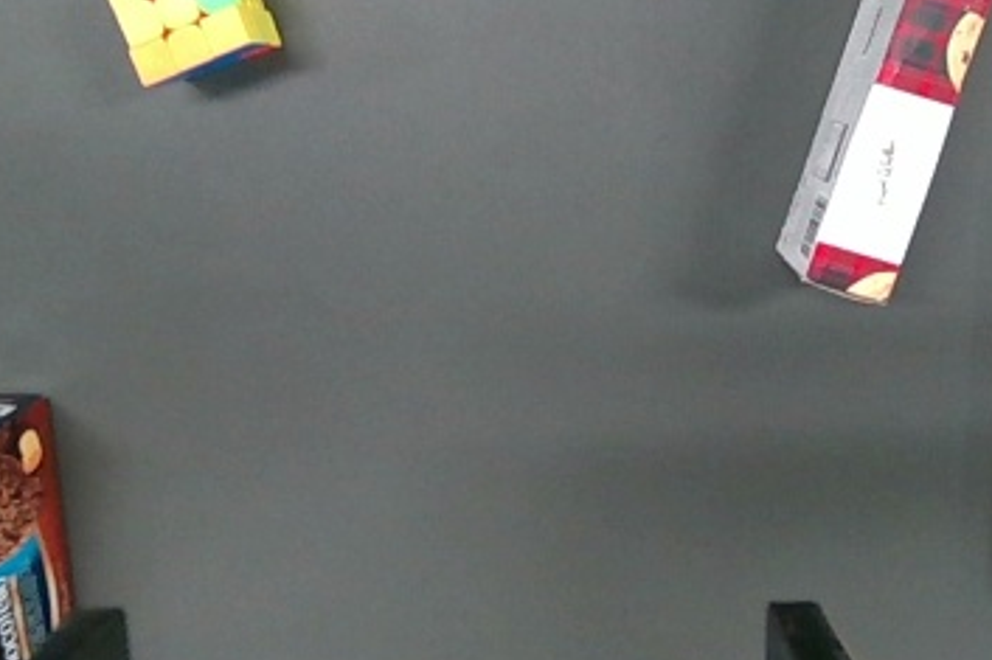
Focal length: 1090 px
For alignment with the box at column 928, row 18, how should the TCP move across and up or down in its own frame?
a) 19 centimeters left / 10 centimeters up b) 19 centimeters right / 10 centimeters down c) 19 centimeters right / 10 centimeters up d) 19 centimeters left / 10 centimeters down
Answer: c) 19 centimeters right / 10 centimeters up
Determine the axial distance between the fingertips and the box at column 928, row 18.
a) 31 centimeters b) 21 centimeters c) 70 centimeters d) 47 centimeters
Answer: a) 31 centimeters
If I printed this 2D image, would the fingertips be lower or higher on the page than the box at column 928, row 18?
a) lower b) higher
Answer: a) lower
